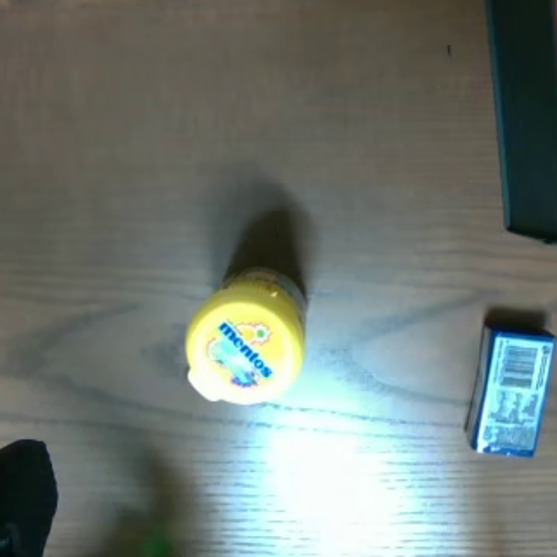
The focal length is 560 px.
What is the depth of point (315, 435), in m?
0.363
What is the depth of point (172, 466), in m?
0.368
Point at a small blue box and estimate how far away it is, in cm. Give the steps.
Pixel: (516, 352)
Opposite edges: (498, 454), (521, 333)
Span in pixels = sqrt((521 - 498)**2 + (454 - 333)**2) = 123 px
Physical span ~ 7.6 cm
Depth = focal length * physical span / span in pixels = 560 * 7.6 / 123 = 34.6 cm
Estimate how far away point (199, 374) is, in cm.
26.4
